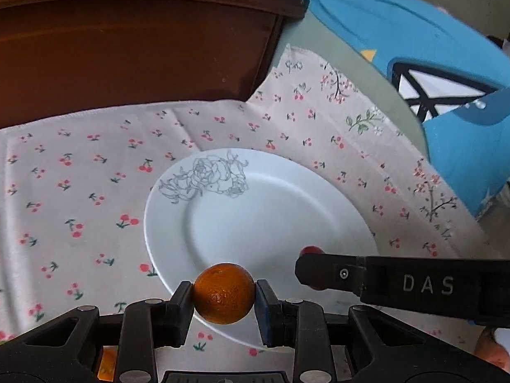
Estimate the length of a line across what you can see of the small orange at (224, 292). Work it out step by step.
True span: about 2.9 cm
Opposite edges: (224, 263), (224, 324)
Span in pixels = 324 - 263 = 61 px
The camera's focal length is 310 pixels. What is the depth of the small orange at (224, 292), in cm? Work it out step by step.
Depth = focal length * true span / span in pixels = 310 * 2.9 / 61 = 14.7 cm
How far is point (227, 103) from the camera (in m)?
0.374
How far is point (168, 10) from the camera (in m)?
0.258
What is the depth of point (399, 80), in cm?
24.8
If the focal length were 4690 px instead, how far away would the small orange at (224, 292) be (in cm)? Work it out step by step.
Depth = focal length * true span / span in pixels = 4690 * 2.9 / 61 = 223.0 cm
